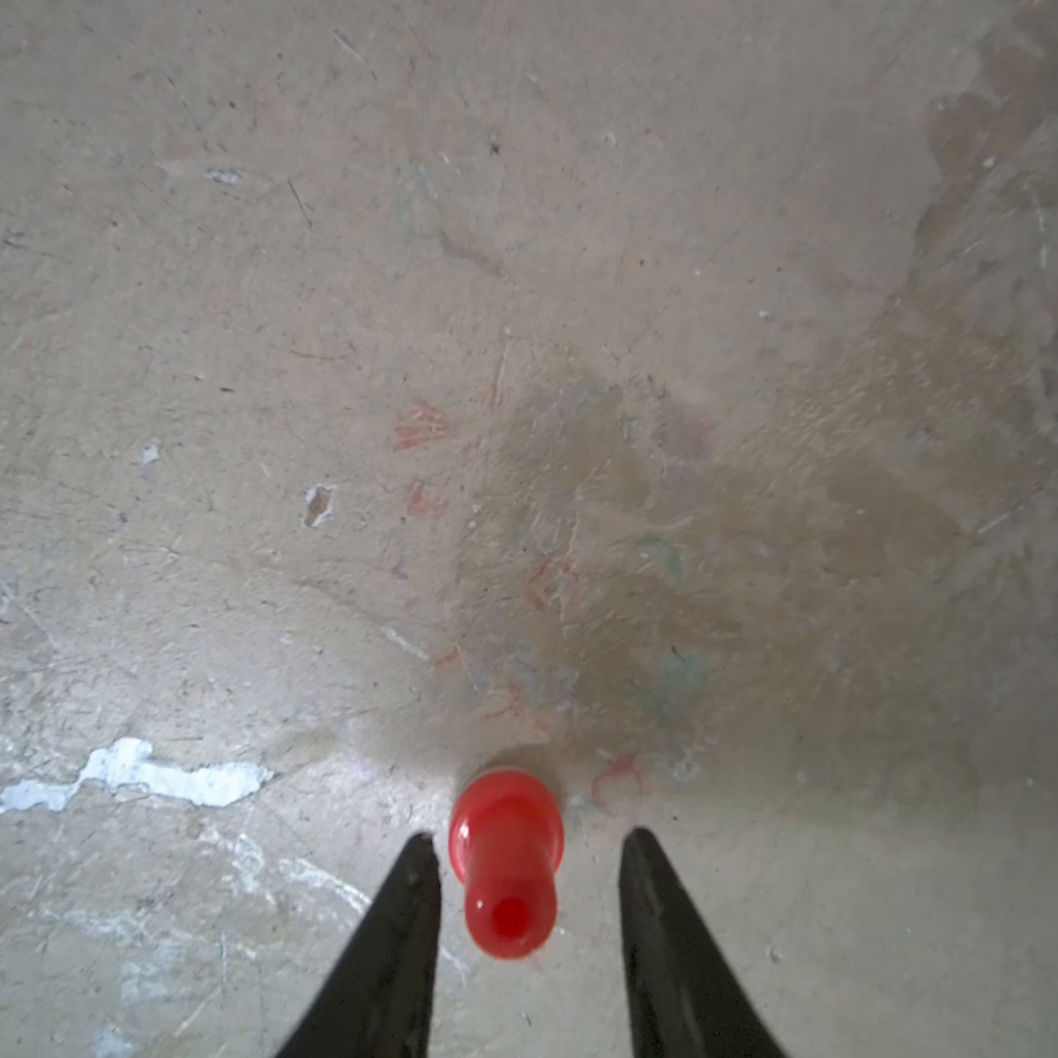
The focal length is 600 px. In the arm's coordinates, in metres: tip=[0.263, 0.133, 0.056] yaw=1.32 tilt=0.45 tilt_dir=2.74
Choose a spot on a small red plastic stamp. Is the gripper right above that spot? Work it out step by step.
Small red plastic stamp: pixel (508, 861)
Going straight down, the gripper lands at: (515, 749)
Gap right in the image ≈ -0.003 m
Gap up in the image ≈ -0.010 m
Image right, in the arm's axes = (cos(yaw), sin(yaw)) = (cos(1.32), sin(1.32)) = (0.248, 0.969)
Image up, in the arm's axes = (-sin(yaw), cos(yaw)) = (-0.969, 0.248)
Move = gap right × image right + gap up × image up = -0.003 × (0.248, 0.969) + (-0.010) × (-0.969, 0.248) = (0.009, -0.005) m
Goal = tip + move = (0.263, 0.133) + (0.009, -0.005) = (0.272, 0.128) m
Distance to move = √(0.009² + (-0.005)²) = 0.010 m
Lined up (within 0.02 m)? 0.010 < 0.02, so yes
